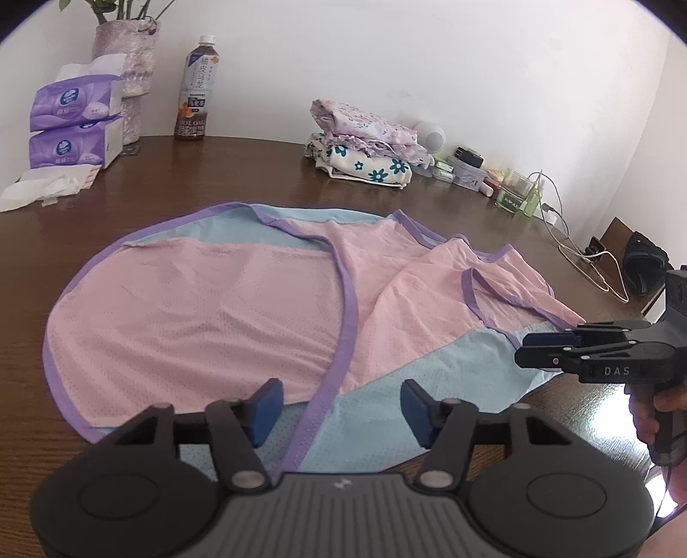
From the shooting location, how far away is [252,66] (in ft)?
1.560

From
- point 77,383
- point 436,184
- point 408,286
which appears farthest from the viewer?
point 436,184

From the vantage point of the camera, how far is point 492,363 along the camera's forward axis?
245 millimetres

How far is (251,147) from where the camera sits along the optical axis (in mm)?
517

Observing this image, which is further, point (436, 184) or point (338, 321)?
point (436, 184)

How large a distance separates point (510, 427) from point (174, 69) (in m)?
0.698

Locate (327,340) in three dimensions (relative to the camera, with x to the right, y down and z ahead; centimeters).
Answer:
(-1.1, 2.2, 21.6)

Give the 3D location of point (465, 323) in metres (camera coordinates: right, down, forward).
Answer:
(0.112, 0.014, 0.277)

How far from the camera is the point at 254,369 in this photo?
0.593 feet

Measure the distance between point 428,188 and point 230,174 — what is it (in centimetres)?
41.1

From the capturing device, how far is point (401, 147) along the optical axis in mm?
489

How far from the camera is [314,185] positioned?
442mm

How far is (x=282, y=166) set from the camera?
0.473 meters

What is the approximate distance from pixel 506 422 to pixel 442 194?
627mm

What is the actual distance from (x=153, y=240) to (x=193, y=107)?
383mm

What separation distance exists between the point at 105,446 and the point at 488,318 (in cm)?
31.9

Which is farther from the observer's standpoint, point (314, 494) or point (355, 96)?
point (355, 96)

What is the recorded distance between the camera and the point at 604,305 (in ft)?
1.639

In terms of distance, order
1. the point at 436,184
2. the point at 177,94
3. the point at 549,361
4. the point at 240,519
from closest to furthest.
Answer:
the point at 240,519 → the point at 549,361 → the point at 177,94 → the point at 436,184

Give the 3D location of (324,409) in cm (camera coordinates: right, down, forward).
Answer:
(-1.0, 5.7, 17.5)

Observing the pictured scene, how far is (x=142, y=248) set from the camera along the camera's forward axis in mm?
228

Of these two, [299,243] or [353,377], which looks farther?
[299,243]

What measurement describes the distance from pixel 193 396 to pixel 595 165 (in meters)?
1.586
